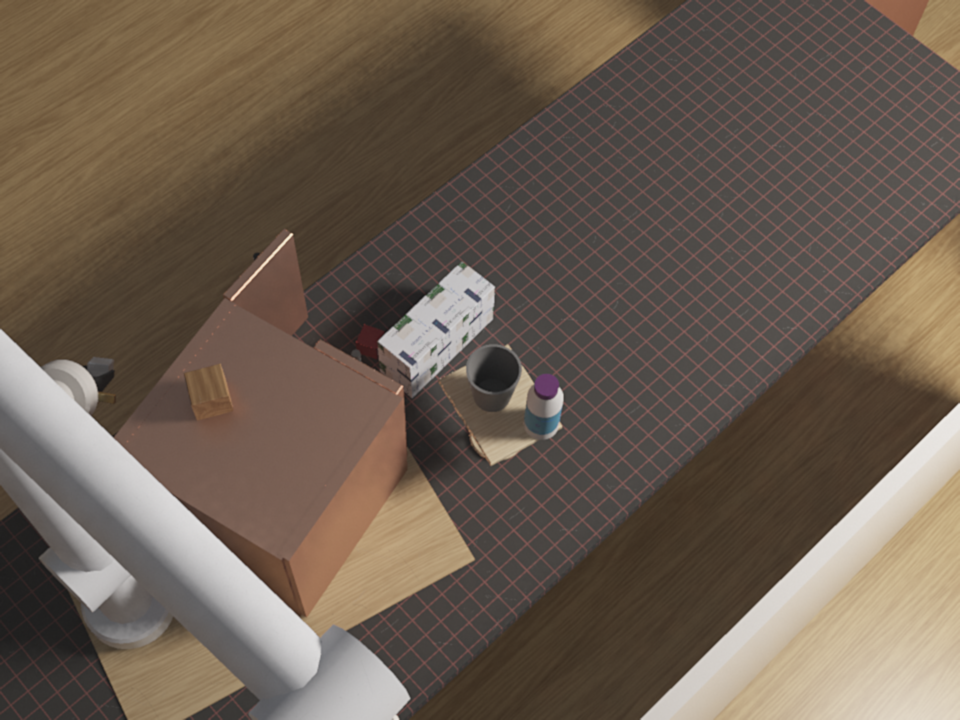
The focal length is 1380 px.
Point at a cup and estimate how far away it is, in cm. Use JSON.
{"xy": [493, 376], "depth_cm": 180.1}
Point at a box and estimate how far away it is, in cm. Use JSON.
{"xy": [436, 329], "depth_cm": 186.0}
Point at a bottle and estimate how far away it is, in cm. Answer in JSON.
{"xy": [543, 407], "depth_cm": 169.4}
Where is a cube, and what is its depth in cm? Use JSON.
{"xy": [369, 341], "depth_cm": 191.9}
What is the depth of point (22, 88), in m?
3.040
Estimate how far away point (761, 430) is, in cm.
270.4
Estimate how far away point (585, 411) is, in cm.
191.2
